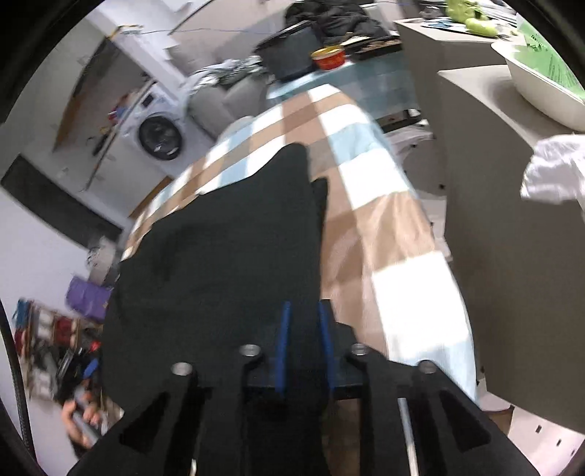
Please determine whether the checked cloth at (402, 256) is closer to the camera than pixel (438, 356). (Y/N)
N

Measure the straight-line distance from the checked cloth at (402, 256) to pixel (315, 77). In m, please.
around 0.818 m

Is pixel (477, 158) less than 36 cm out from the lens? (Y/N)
Y

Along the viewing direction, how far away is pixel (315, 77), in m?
around 0.648 m

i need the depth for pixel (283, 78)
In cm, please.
around 76.1 cm

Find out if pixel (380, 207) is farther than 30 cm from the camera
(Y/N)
N

